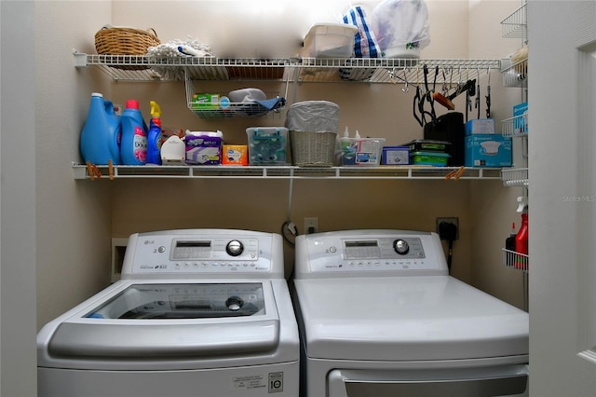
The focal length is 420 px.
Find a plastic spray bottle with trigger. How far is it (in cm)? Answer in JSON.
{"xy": [154, 135], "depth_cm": 181.7}
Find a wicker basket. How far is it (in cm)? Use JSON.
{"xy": [125, 43], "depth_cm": 176.1}
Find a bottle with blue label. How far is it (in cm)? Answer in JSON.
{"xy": [101, 132], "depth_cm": 173.6}
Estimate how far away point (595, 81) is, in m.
0.942
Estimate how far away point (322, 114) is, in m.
1.731
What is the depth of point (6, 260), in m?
0.918
